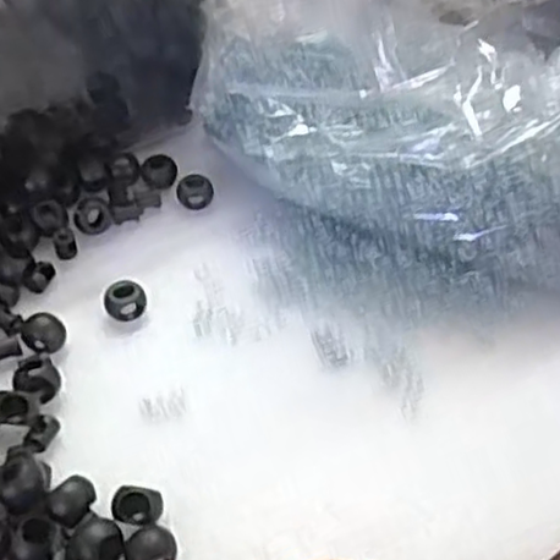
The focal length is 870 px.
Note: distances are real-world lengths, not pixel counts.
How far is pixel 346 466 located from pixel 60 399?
11.8 centimetres

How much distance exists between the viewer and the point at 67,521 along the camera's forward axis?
31.1 centimetres

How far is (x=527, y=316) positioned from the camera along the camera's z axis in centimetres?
37.6

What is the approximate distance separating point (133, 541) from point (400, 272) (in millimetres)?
164

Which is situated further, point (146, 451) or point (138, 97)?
point (138, 97)

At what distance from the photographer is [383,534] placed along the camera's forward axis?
0.315 meters

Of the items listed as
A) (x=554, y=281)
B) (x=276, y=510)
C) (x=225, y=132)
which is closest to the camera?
(x=276, y=510)

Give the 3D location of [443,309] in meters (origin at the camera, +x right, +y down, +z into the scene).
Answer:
(0.072, 0.013, 0.380)

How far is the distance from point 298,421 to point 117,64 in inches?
7.64

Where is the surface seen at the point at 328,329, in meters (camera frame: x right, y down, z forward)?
(0.021, 0.021, 0.374)

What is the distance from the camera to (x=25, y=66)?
1.276ft

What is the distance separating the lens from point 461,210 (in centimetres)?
36.6

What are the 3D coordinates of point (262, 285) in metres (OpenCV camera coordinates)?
(-0.008, 0.002, 0.391)

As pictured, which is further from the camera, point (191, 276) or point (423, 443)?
point (191, 276)

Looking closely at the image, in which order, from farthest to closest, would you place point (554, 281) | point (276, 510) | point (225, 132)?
point (225, 132), point (554, 281), point (276, 510)

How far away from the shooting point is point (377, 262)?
392 mm

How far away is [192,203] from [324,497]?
6.67 inches

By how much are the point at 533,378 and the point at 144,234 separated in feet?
0.628

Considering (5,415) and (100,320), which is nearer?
(5,415)

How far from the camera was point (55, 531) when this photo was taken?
12.13 inches

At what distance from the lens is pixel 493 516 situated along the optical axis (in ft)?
1.049

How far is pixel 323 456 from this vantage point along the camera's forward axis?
0.335m

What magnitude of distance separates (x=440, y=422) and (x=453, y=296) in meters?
0.066
